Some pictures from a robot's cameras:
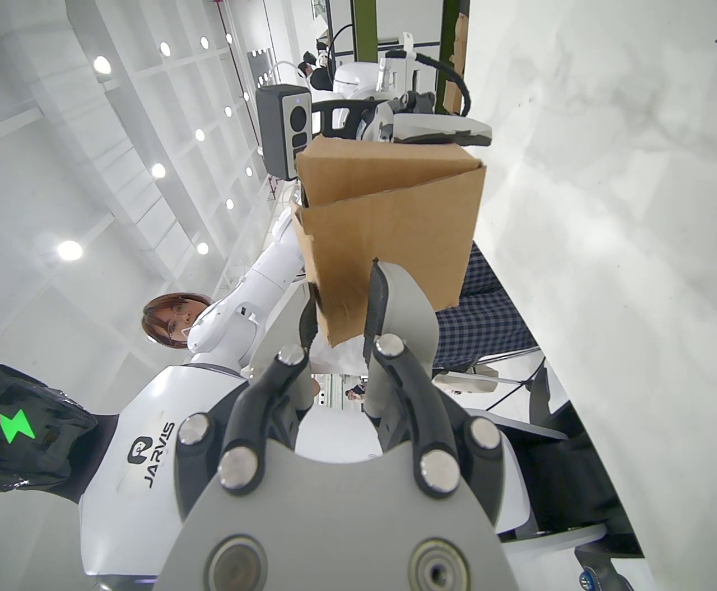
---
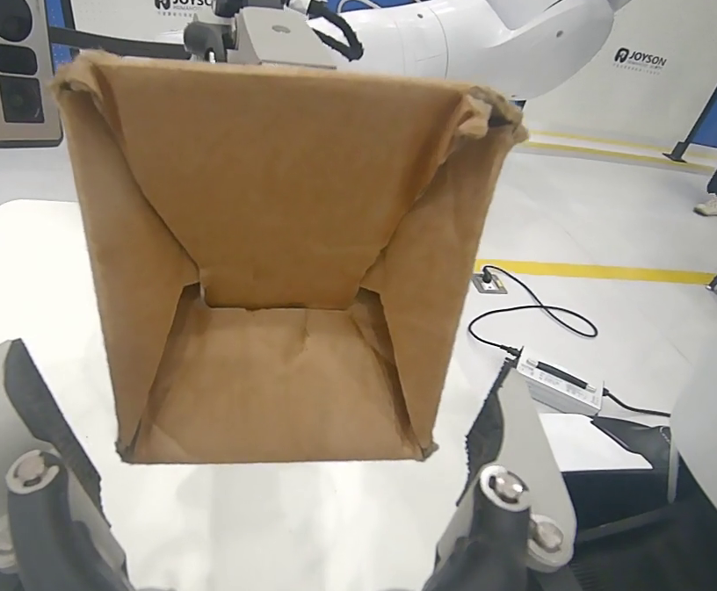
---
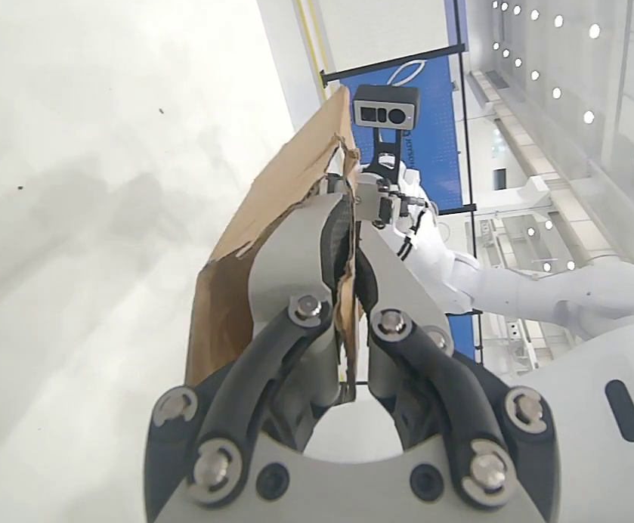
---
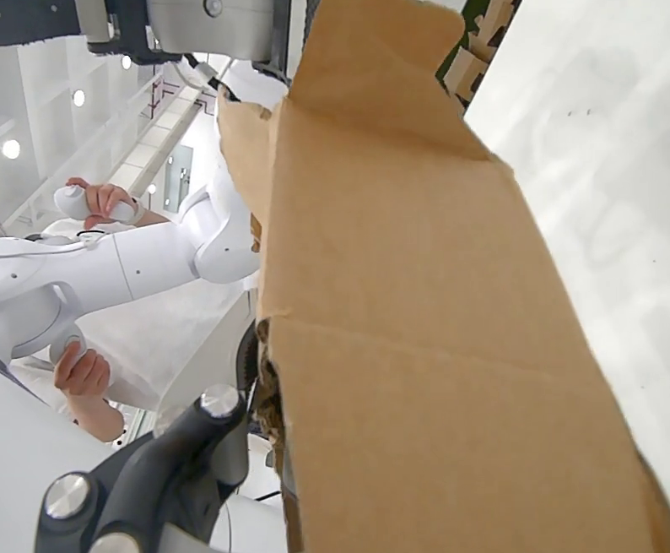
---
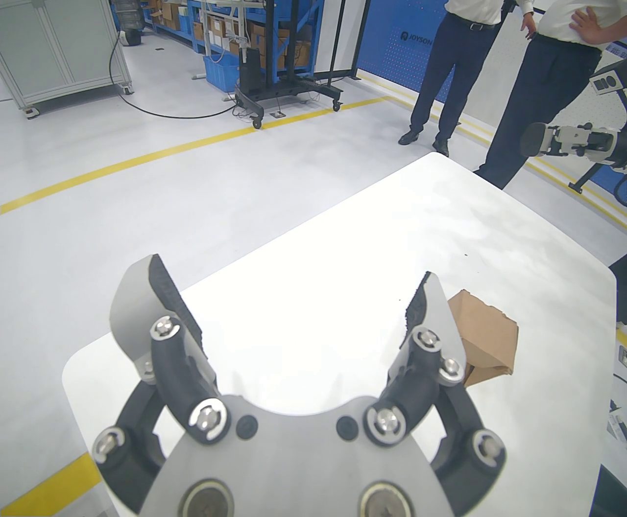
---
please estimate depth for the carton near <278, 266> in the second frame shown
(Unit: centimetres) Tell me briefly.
9 centimetres, roughly.
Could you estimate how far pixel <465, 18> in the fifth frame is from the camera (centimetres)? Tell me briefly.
It's roughly 126 centimetres from the lens.
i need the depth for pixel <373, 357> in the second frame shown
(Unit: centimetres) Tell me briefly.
Depth: 11 centimetres.
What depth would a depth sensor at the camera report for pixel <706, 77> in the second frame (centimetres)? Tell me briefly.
337 centimetres, roughly.
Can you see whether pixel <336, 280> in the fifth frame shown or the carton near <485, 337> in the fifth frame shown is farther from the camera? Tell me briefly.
That would be pixel <336, 280> in the fifth frame shown.
